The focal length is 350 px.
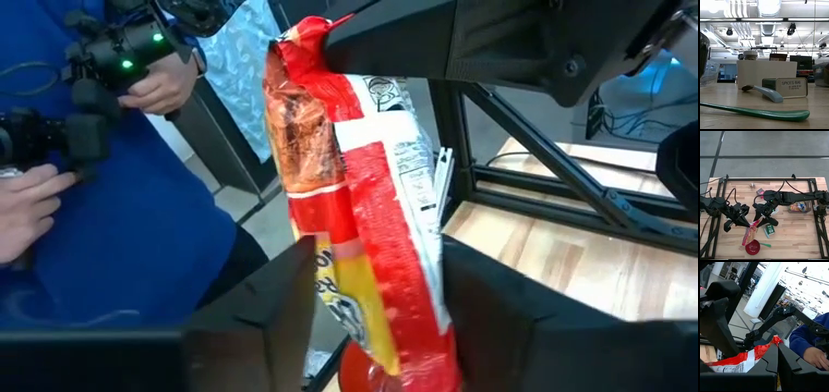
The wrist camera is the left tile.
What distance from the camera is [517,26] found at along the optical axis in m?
0.100

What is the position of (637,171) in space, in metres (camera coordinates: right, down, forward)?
(0.430, -0.033, 0.519)

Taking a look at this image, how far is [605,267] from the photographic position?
0.429 m

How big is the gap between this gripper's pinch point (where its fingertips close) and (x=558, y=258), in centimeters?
44.3

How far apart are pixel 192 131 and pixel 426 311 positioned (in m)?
2.459

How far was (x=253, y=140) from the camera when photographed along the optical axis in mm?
2315

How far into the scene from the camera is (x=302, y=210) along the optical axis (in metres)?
0.102

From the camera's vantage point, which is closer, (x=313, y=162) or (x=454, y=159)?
(x=313, y=162)

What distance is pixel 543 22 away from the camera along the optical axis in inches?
3.96

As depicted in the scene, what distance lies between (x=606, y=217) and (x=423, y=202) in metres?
0.471

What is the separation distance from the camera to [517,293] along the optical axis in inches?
2.77

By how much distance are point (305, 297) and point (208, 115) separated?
2.170m

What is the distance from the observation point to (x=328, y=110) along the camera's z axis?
94 mm

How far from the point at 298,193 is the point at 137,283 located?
0.606m

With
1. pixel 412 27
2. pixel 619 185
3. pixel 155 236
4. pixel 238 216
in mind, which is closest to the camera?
pixel 412 27

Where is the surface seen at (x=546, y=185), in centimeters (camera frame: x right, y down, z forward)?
(30.3, -1.2, 53.3)

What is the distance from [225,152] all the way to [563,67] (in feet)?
7.569

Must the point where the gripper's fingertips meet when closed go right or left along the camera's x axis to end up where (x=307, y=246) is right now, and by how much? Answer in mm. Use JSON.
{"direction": "left", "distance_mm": 22}

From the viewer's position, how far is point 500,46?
0.103m

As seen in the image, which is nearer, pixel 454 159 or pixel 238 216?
pixel 454 159

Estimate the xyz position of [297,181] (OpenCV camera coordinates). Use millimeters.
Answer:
(-14, -3, 99)

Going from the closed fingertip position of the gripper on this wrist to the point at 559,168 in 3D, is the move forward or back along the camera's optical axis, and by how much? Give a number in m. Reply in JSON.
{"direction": "forward", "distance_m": 0.336}

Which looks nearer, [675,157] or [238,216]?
[675,157]

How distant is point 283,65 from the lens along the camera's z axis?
0.315 feet

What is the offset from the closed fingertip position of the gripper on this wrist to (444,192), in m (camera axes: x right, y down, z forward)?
(0.140, -0.021, 0.441)

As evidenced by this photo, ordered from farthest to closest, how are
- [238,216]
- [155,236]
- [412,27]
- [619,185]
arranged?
1. [238,216]
2. [155,236]
3. [619,185]
4. [412,27]
